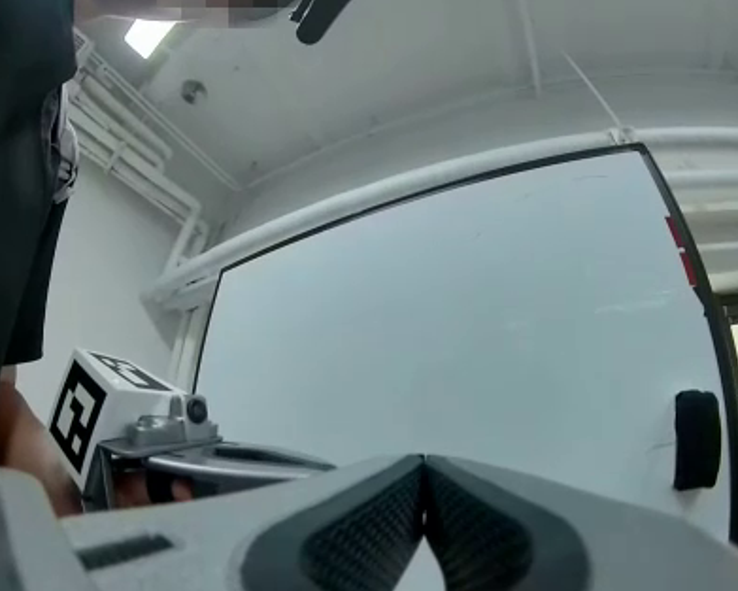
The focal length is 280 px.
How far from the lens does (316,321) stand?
0.62 m

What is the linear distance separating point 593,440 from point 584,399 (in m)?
0.06

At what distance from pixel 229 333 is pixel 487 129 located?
1.75 meters

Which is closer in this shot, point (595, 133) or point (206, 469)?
point (206, 469)

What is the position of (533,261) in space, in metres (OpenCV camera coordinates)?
(0.250, -0.057, 0.391)

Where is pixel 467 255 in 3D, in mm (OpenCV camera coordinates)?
(165, -70, 464)

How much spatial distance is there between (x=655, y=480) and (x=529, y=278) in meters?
0.33

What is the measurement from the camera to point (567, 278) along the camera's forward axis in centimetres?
34.9

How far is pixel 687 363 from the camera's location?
0.21 m

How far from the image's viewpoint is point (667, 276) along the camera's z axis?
25.7 centimetres

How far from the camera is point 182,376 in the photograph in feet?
7.09

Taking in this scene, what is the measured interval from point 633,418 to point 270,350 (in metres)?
0.70

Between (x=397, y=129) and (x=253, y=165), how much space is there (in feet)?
4.41

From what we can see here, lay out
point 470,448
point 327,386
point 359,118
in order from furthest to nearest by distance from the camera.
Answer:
1. point 359,118
2. point 327,386
3. point 470,448

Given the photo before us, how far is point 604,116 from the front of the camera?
1.16 metres

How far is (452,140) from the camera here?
164.7 cm

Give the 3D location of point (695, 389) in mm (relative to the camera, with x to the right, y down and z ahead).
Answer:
(379, 108, 187)

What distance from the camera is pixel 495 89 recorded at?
5.345 feet

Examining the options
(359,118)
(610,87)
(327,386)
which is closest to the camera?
(327,386)

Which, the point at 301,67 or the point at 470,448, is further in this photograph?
the point at 301,67

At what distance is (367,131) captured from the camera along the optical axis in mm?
2117

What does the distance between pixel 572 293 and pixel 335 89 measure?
2.19m

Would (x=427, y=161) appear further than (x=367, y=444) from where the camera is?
Yes
